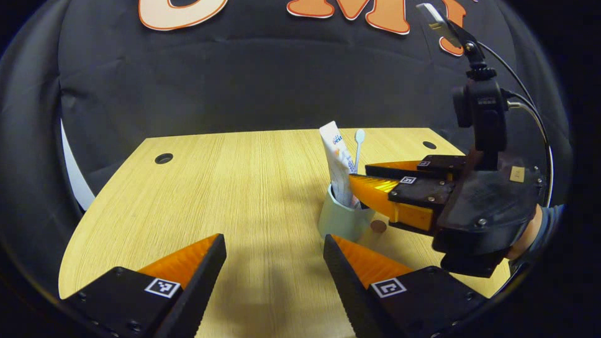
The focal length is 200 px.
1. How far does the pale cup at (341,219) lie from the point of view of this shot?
261 mm
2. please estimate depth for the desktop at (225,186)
387 mm
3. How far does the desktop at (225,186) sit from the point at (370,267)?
347 mm
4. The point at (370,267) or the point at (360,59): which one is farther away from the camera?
The point at (360,59)
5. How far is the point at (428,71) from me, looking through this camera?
521 mm
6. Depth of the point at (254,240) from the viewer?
291 mm
